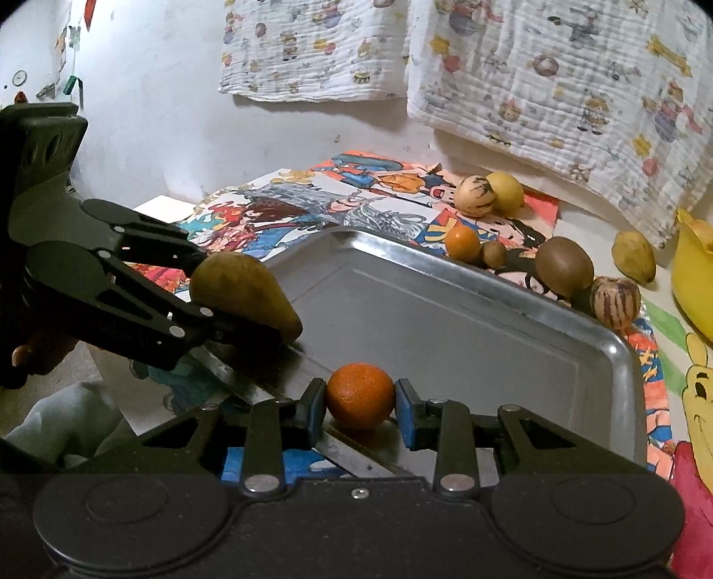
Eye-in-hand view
> Distance, the metal tray seen at (513, 339) to the white wall seen at (147, 112)? Round it.
1.35 m
> How far is the orange seen at (360, 395) from where the picture was taken? Round it.
0.13 m
> What is the distance between the orange seen at (360, 395) and pixel (119, 121), measured point to point? Round it.
1.69 m
> The metal tray seen at (513, 339) and pixel (392, 79): which is further from the camera?
pixel (392, 79)
> If I'm looking through this camera, how far away is pixel (144, 268)? Round it.
0.28 m
> Which has the larger distance to the camera, the white wall seen at (147, 112) or pixel (350, 374)?
the white wall seen at (147, 112)
